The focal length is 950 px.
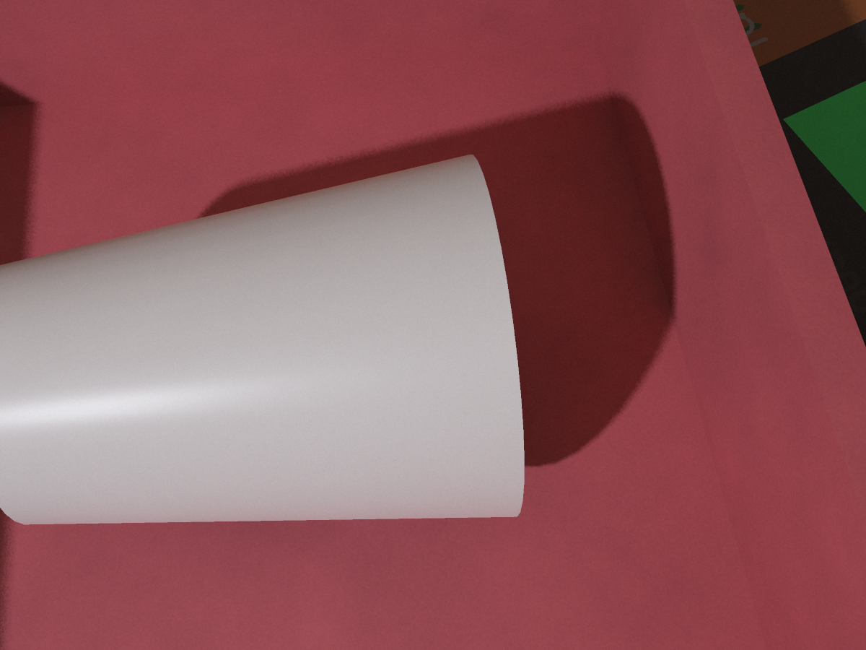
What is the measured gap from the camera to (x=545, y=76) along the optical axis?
32.0cm

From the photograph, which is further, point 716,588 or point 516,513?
point 716,588

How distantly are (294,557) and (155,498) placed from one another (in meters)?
0.056

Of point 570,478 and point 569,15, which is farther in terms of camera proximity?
point 569,15

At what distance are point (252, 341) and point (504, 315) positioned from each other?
0.050 metres

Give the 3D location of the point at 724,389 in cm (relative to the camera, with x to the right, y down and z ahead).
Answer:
(7.4, 1.6, 24.2)

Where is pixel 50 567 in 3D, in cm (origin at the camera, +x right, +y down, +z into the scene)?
(-9.9, 6.3, 24.6)

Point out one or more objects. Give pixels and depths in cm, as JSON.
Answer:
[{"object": "cup", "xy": [270, 364], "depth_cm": 18.8}]

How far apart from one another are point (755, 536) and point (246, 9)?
0.690 ft

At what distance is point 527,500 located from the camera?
0.253m

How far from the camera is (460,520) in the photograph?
0.251 m

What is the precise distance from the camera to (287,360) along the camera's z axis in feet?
0.615

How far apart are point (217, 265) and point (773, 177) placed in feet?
0.405

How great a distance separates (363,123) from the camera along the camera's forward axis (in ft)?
1.021

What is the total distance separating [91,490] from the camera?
0.650ft

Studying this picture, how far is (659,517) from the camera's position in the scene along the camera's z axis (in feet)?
0.822

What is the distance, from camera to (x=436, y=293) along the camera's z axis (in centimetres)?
18.7

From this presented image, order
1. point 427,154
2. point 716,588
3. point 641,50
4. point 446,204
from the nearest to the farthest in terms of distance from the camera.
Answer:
point 446,204 < point 716,588 < point 641,50 < point 427,154
